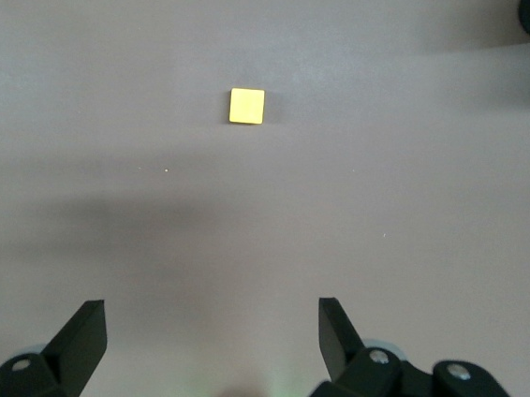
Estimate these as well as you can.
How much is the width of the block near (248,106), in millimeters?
I'd estimate 54 mm.
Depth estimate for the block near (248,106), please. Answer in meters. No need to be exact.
It's about 0.55 m away.
